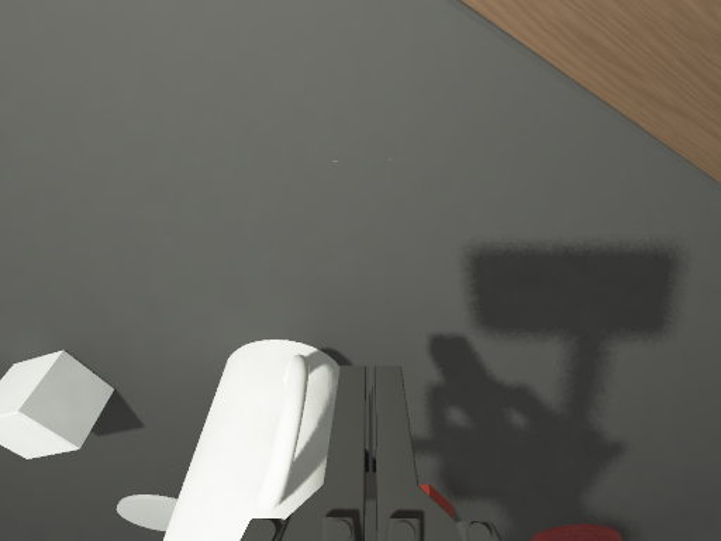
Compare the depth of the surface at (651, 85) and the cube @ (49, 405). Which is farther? the surface at (651, 85)
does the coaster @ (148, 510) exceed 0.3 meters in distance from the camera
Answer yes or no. yes
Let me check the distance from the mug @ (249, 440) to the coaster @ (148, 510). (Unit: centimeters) about 33.4 centimeters
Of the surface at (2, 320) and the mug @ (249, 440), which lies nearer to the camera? the mug @ (249, 440)
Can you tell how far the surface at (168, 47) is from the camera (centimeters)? about 15.2 centimeters
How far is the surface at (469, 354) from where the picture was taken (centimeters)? about 25.7 centimeters
